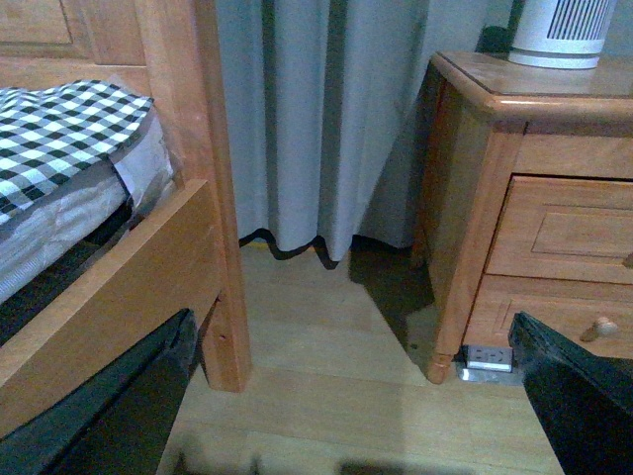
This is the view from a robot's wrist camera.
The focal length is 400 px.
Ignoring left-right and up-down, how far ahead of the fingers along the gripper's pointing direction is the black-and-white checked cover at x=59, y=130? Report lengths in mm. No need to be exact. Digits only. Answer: 244
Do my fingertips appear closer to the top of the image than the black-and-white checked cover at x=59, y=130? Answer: no
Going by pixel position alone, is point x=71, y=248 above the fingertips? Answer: yes
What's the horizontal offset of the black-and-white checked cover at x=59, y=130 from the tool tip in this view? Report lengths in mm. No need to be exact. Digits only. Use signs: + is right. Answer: -216
